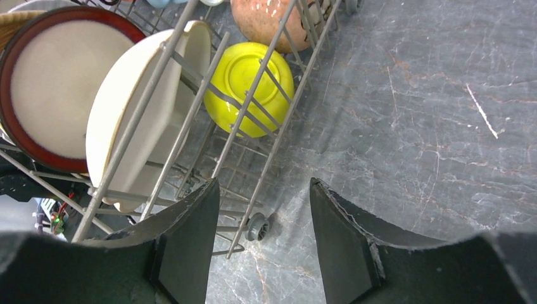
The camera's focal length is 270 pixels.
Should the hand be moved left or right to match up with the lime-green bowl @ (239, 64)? left
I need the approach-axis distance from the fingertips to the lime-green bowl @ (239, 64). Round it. 17 centimeters
